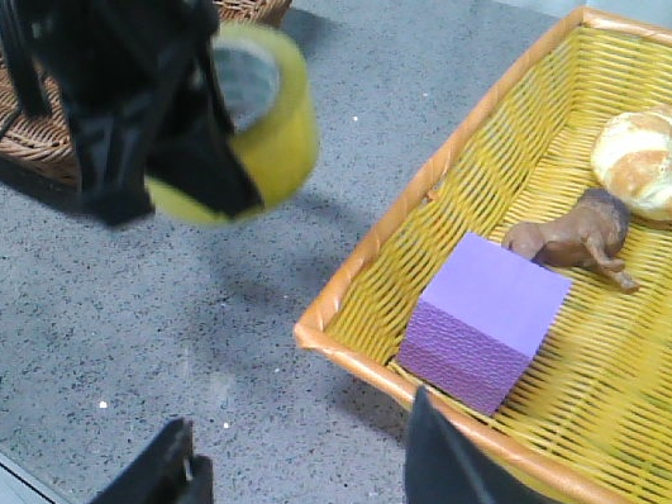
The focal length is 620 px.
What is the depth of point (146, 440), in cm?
34.8
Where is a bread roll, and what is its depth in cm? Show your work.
Pixel: (643, 152)
Endpoints: (646, 112), (646, 217)
Size in the image = 217 - 112 = 105 px
Actual size ≈ 7.2 cm
Depth = focal length × actual size / size in the image = 620 × 7.2 / 105 = 42.5 cm
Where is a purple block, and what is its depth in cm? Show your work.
Pixel: (482, 317)
Endpoints: (443, 388), (515, 255)
Size in the image = √((515 - 443)² + (388 - 255)²) = 151 px
Actual size ≈ 8.0 cm
Depth = focal length × actual size / size in the image = 620 × 8.0 / 151 = 32.8 cm
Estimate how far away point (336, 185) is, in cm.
48.2
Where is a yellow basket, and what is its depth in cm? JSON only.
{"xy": [597, 427], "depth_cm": 33.8}
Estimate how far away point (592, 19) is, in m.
0.481
